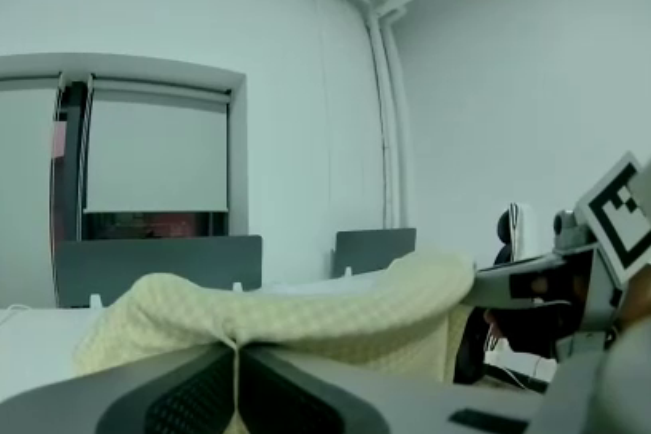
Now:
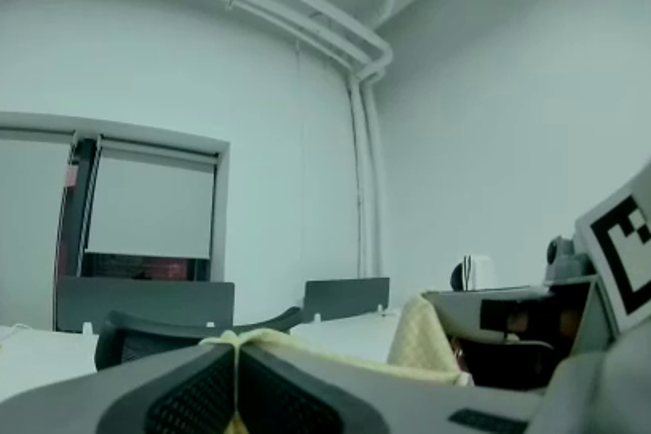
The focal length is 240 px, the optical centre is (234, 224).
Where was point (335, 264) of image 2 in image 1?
[363, 212]
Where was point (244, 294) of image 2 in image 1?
[271, 248]
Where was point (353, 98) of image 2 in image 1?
[372, 34]
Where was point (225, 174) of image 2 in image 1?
[242, 112]
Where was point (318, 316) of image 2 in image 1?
[349, 270]
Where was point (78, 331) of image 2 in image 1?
[85, 305]
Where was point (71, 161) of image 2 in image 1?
[58, 116]
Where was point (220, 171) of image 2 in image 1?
[235, 110]
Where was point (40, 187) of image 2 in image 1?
[25, 142]
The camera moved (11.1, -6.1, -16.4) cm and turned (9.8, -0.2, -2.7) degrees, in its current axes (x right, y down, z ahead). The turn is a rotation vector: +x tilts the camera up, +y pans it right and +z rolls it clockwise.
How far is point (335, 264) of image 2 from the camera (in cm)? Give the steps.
Match in image 1: (363, 212)
Lens distortion: too large to triangulate
Estimated depth ≈ 151.2 cm
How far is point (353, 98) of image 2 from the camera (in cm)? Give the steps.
Match in image 1: (372, 34)
Lens distortion: too large to triangulate
Estimated depth ≈ 176.7 cm
